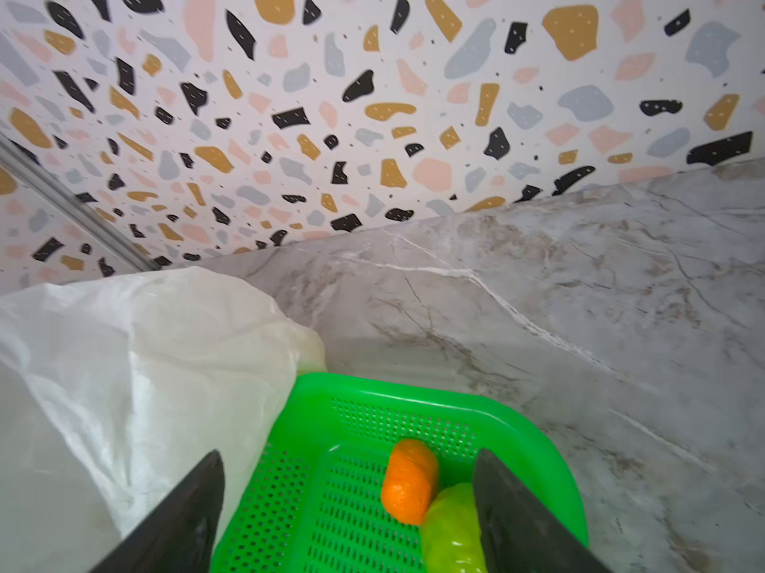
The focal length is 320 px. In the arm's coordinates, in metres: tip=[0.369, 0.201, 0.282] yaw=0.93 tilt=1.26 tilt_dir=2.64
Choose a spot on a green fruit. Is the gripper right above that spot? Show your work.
Green fruit: at (449, 532)
Going straight down, the gripper lands at: (458, 550)
Offset right in the image ≈ -0.004 m
Offset up in the image ≈ 0.009 m
Image right, in the arm's axes = (cos(yaw), sin(yaw)) = (cos(0.93), sin(0.93)) = (0.598, 0.802)
Image up, in the arm's axes = (-sin(yaw), cos(yaw)) = (-0.802, 0.598)
Move = offset right × image right + offset up × image up = -0.004 × (0.598, 0.802) + 0.009 × (-0.802, 0.598) = (-0.010, 0.002) m
New position = tip + move = (0.369, 0.201) + (-0.010, 0.002) = (0.359, 0.203) m
Distance to move = √((-0.010)² + 0.002²) = 0.010 m
Lined up (within 0.02 m)? 0.010 < 0.02, so yes
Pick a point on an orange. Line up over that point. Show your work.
Orange: at (411, 478)
Going straight down, the gripper lands at: (458, 550)
Offset right in the image ≈ -0.030 m
Offset up in the image ≈ 0.046 m
Image right, in the arm's axes = (cos(yaw), sin(yaw)) = (cos(0.93), sin(0.93)) = (0.598, 0.802)
Image up, in the arm's axes = (-sin(yaw), cos(yaw)) = (-0.802, 0.598)
Move = offset right × image right + offset up × image up = -0.030 × (0.598, 0.802) + 0.046 × (-0.802, 0.598) = (-0.055, 0.003) m
New position = tip + move = (0.369, 0.201) + (-0.055, 0.003) = (0.314, 0.204) m
Distance to move = √((-0.055)² + 0.003²) = 0.055 m
Lined up to begin with (within 0.02 m)? 0.055 ≥ 0.02, so no
